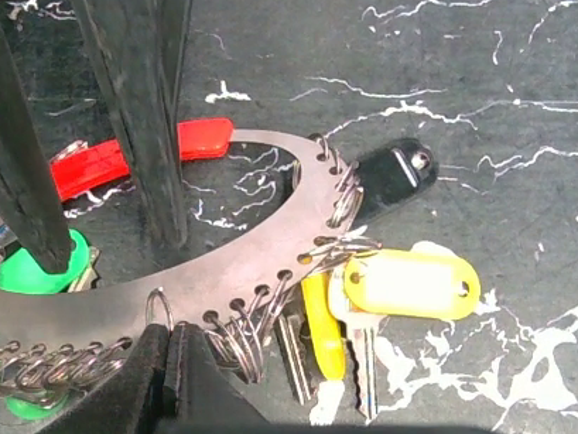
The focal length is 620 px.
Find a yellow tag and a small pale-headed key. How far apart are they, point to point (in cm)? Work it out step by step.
Yellow tag: pixel (399, 283), depth ≈ 21.3 cm
Small pale-headed key: pixel (362, 321), depth ≈ 21.2 cm
Gap across the image ≈ 1.8 cm
Depth gap = 21.3 − 21.2 = 0.1 cm
Total distance = √(gap across the image² + depth gap²) = √(1.8² + 0.1²) = 1.8 cm
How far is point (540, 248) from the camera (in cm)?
21.5
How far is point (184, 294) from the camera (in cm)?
17.0
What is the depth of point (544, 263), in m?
0.214
